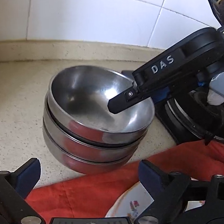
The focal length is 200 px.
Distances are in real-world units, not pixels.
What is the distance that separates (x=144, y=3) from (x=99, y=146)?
0.407 m

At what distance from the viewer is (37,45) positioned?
379 mm

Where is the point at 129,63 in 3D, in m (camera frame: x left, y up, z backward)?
(-0.047, 0.129, -0.516)

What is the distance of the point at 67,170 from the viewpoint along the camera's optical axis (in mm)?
230

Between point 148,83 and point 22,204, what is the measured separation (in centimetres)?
13.0

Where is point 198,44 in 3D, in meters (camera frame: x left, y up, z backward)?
(-0.066, 0.051, -0.135)

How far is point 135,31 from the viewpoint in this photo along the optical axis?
487mm

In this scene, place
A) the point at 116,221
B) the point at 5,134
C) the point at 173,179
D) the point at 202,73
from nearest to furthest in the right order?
1. the point at 116,221
2. the point at 173,179
3. the point at 202,73
4. the point at 5,134

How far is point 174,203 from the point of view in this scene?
0.233ft

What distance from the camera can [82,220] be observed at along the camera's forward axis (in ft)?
0.197

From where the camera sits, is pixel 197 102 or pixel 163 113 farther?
pixel 163 113

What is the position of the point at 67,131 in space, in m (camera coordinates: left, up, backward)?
(0.040, -0.017, -0.172)

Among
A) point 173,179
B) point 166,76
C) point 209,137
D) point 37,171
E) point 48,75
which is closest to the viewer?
point 173,179

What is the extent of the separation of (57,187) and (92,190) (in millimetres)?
40

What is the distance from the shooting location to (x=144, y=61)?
55.4cm

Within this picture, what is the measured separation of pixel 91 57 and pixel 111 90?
238mm

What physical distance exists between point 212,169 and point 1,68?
1.370 feet

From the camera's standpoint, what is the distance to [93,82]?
0.250 m

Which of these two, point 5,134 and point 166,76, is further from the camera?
point 5,134

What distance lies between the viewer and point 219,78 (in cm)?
16.9

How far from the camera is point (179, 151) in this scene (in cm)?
30.1

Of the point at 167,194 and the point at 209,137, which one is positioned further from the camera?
the point at 209,137

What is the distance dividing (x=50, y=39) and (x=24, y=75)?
0.348ft
